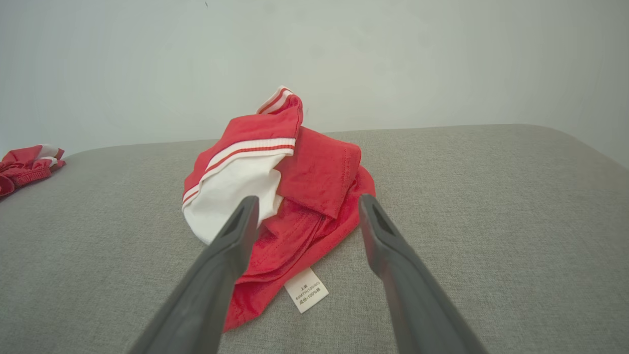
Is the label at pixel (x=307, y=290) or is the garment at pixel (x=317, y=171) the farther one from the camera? the garment
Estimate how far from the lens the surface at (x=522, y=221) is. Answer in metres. 0.218 m
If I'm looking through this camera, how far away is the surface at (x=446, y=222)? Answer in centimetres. 22.7 cm
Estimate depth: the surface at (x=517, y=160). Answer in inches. 12.0 in
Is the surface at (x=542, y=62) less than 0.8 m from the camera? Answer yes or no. yes
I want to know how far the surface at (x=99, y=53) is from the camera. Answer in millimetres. 648 mm
